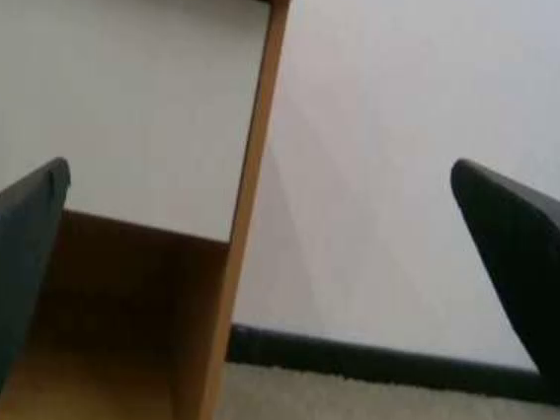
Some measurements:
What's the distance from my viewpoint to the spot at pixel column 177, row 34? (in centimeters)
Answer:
It's roughly 33.3 cm from the lens.
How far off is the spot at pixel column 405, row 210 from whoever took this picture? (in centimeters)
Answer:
It's about 82.2 cm away.
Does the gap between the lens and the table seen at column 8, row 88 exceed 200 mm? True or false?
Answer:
true
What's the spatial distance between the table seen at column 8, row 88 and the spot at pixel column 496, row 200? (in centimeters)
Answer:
Best guess: 31.5 cm.
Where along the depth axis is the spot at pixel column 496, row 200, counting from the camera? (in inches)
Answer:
4.4 in, roughly.
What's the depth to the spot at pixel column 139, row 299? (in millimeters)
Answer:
Roughly 692 mm.
